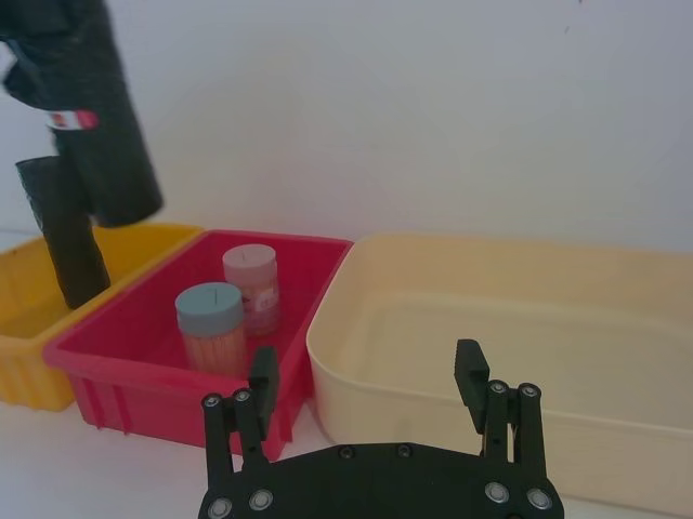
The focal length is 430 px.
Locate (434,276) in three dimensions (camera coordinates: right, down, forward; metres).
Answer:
(0.094, 0.018, 0.465)

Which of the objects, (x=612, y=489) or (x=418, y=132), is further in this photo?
(x=418, y=132)

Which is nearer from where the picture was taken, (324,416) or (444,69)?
(324,416)

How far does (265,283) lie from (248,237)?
0.10 m

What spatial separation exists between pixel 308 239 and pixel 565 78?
0.30 m

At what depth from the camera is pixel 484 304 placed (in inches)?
17.85

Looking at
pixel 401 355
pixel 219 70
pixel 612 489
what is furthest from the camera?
pixel 219 70

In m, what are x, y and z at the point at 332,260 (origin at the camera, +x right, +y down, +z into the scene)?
(-0.017, 0.000, 0.457)

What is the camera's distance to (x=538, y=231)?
0.48 metres

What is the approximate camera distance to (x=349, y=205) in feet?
1.72

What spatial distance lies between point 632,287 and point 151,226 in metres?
0.53

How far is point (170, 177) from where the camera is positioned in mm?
553

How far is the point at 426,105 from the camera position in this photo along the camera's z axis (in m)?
0.45

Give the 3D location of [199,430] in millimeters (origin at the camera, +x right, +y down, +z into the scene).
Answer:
(-104, 120, 295)

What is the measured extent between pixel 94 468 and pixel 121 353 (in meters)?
0.09

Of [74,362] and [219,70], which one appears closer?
[74,362]

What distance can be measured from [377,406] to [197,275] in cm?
28.2

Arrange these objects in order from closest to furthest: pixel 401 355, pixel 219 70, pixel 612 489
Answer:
1. pixel 612 489
2. pixel 401 355
3. pixel 219 70

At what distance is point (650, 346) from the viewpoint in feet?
1.27

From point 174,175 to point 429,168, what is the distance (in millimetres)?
323

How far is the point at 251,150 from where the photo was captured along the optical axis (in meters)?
0.52

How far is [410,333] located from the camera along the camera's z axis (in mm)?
419

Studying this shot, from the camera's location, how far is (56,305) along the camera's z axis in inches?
18.68
